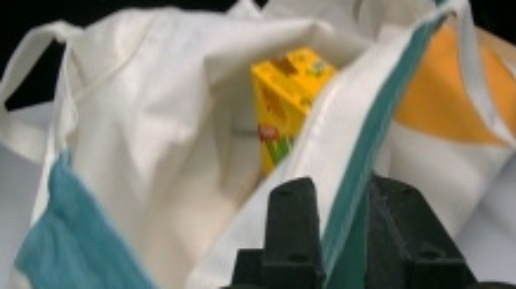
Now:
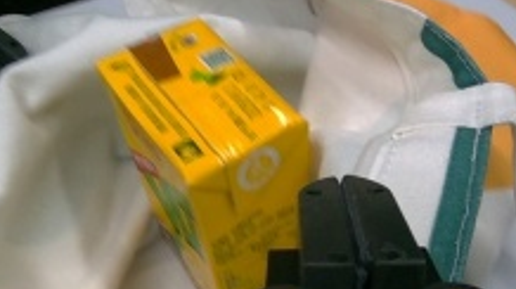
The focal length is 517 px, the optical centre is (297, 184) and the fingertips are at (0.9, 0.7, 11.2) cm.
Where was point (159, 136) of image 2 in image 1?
[291, 96]
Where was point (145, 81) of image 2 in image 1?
[280, 75]
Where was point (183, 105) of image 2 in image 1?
[302, 84]
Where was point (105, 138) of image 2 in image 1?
[229, 117]
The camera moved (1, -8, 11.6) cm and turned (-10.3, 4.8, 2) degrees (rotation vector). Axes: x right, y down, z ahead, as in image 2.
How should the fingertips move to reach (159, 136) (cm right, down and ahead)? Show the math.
In image 1: (291, 96)
Lens distortion: small
Without the rotation = (291, 96) rotated by (10.3, -4.8, -2) degrees = (241, -3)
Shift in y = -3 - 136 = -139 px
Pixels from centre = -3 - 184 = -187 px
Depth = (focal length * move down - pixels from centre * move ahead) / shift = (517 * (-8) - (-187) * 11.6) / (-139) = (-4136 - (-2169.2)) / (-139) = -1966.8 / (-139) = 14.1 cm
Right of the camera = (x - centre x) * depth / focal length = (159 - 297) * 14.1 / 517 = -3.8 cm
Down from the camera = (y - centre y) * depth / focal length = (136 - 184) * 14.1 / 517 = -1.3 cm
Offset = (right, down, depth) - fingertips = (-3.8, -1.3, 14.1) - (0.9, 0.7, 11.2) = (-4.7, -2.0, 2.9) cm
Between the fingers? no
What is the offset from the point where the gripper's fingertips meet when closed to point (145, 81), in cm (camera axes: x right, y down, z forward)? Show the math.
In image 1: (280, 75)
Lens distortion: small
Without the rotation = (280, 75) rotated by (10.3, -4.8, -2) degrees = (228, -27)
Shift in y = -27 - 81 = -108 px
Pixels from centre = -27 - 184 = -211 px
Depth = (focal length * move down - pixels from centre * move ahead) / shift = (517 * (-8) - (-211) * 11.6) / (-108) = (-4136 - (-2447.6)) / (-108) = -1688.4 / (-108) = 15.6 cm
Right of the camera = (x - centre x) * depth / focal length = (145 - 297) * 15.6 / 517 = -4.6 cm
Down from the camera = (y - centre y) * depth / focal length = (81 - 184) * 15.6 / 517 = -3.1 cm
Offset = (right, down, depth) - fingertips = (-4.6, -3.1, 15.6) - (0.9, 0.7, 11.2) = (-5.5, -3.8, 4.4) cm
Between the fingers? no
